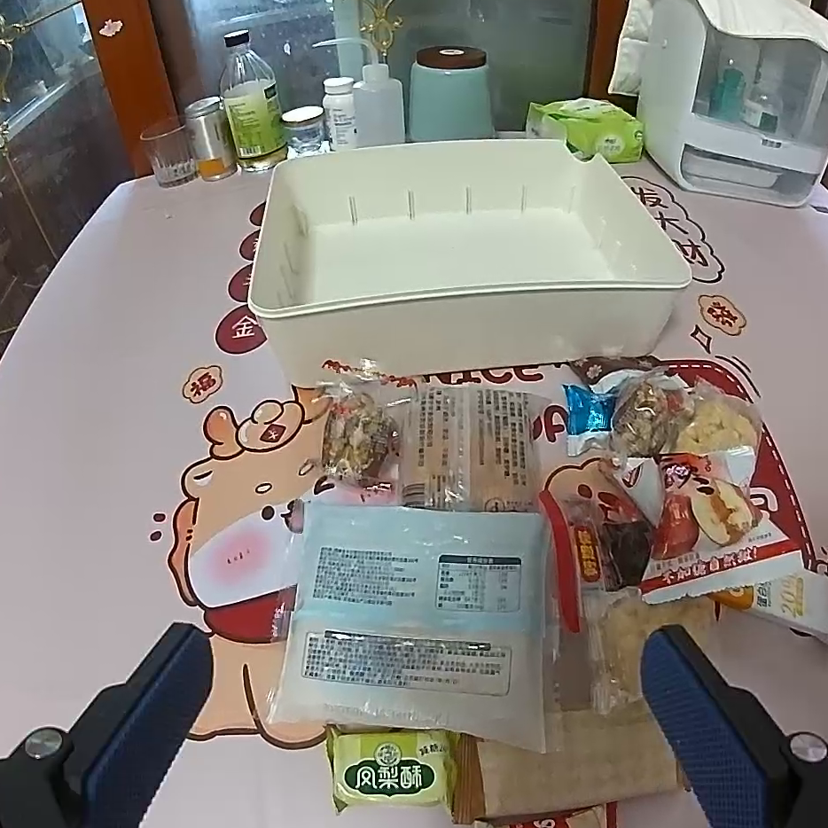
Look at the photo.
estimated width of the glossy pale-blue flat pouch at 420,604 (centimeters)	13.8
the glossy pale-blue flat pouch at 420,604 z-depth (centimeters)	27.8
